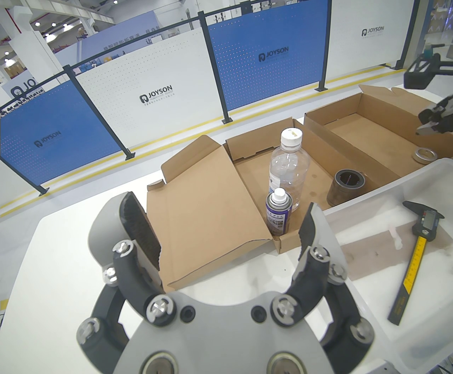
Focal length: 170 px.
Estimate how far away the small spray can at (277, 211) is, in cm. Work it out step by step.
Actual size ≈ 4.0 cm
Edges: (266, 211), (291, 211)
Size in pixels = 291 − 266 = 25 px
Distance = focal length × actual size / size in pixels = 170 × 4.0 / 25 = 27.2 cm
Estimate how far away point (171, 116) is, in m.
2.215
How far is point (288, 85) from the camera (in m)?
2.295
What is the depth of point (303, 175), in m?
0.292
